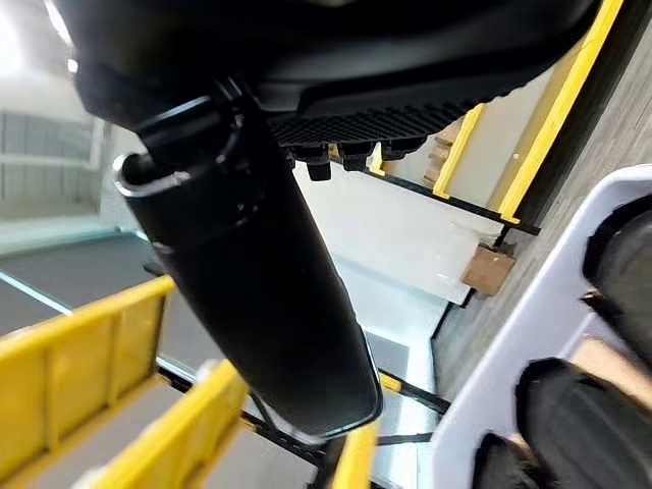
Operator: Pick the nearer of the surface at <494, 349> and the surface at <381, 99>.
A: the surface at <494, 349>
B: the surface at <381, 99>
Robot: B
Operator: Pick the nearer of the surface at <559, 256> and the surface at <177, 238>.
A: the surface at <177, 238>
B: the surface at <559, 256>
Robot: A
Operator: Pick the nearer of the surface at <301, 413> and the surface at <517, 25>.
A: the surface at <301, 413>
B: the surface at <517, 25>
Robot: B
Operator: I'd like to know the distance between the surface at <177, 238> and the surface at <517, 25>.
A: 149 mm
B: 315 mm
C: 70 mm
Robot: C
